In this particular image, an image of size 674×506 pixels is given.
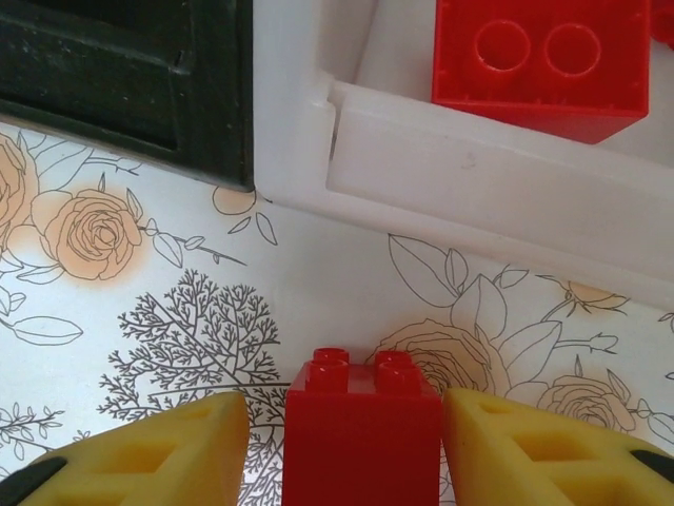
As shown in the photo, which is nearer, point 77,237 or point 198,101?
point 198,101

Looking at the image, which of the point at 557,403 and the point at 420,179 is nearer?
the point at 420,179

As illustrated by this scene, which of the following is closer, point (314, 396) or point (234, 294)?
point (314, 396)

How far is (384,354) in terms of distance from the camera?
0.108 metres

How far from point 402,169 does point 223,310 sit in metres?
0.067

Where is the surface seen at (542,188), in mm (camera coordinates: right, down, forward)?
(38, -12, 76)

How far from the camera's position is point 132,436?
70 millimetres

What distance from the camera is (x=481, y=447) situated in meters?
0.070

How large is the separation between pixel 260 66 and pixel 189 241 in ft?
0.210

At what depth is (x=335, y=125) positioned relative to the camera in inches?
2.97

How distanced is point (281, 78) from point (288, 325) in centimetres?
6.8

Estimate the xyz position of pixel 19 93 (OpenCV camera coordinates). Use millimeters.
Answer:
(-69, -34, 88)

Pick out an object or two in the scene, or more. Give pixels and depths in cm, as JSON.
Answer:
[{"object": "upright red lego", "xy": [361, 432], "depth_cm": 8.2}, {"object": "white container", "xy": [474, 179], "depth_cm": 7.8}]

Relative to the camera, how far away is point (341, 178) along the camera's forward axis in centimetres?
8.2

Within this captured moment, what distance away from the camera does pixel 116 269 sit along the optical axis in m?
0.118

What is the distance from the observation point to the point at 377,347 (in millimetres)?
114

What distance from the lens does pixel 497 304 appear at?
0.373ft
